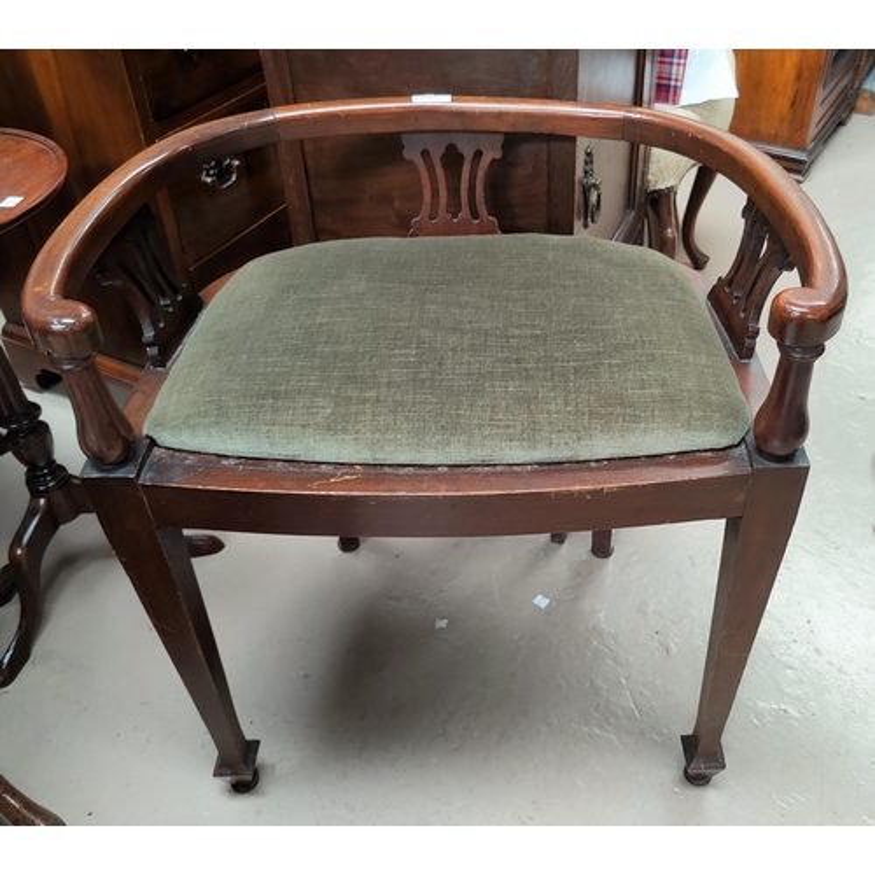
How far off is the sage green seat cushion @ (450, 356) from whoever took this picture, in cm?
130.8 cm

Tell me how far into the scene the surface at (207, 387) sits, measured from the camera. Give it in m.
1.304 m

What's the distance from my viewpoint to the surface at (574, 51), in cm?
150.5 cm

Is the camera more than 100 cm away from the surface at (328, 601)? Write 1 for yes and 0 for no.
1

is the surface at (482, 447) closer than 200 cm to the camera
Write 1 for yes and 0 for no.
1

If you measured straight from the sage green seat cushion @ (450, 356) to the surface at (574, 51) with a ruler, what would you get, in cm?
40.3 cm

